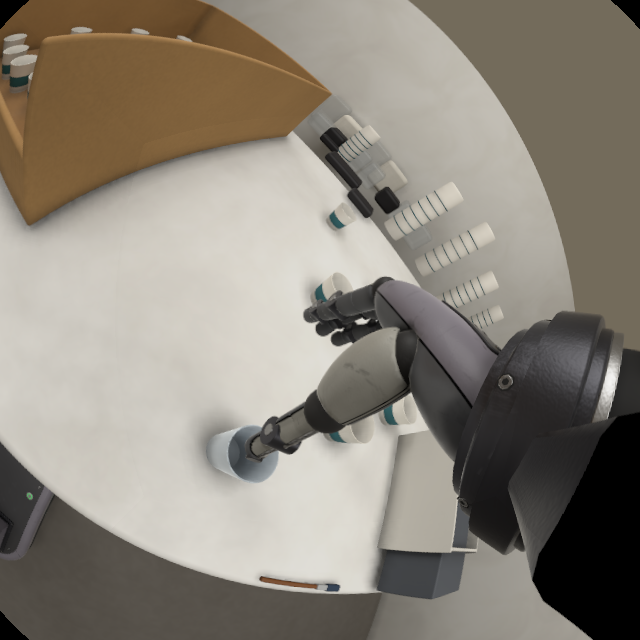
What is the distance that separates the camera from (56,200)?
0.657 ft

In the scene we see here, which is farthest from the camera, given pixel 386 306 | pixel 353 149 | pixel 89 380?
pixel 353 149

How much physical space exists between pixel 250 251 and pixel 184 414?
1.076 feet

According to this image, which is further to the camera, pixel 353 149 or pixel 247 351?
pixel 353 149

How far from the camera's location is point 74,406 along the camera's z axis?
18.7 cm

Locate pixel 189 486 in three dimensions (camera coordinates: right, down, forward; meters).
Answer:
(-0.162, 0.207, 0.250)

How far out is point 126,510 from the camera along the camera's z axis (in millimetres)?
179

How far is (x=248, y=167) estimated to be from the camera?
0.59 metres

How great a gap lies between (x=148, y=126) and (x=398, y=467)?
2.776ft

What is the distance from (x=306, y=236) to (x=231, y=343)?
0.39 m

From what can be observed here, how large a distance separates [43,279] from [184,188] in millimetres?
316

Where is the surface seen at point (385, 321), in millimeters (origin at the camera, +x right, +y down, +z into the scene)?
(25, 1, 98)

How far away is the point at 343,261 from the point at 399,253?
1.12 meters

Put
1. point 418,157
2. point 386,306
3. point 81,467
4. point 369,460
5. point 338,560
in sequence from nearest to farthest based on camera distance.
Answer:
point 386,306
point 81,467
point 338,560
point 369,460
point 418,157

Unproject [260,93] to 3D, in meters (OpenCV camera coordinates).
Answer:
(-0.132, -0.504, 0.415)

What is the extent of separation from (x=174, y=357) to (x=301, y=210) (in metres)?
0.55

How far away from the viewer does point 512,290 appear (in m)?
1.59

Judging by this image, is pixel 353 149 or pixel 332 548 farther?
pixel 353 149

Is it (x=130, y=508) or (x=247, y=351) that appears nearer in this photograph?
(x=130, y=508)

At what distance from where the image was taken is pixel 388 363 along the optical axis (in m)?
0.08

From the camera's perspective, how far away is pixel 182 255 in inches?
14.64

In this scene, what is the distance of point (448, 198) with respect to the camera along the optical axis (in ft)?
3.38

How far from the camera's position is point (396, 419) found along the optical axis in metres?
0.55
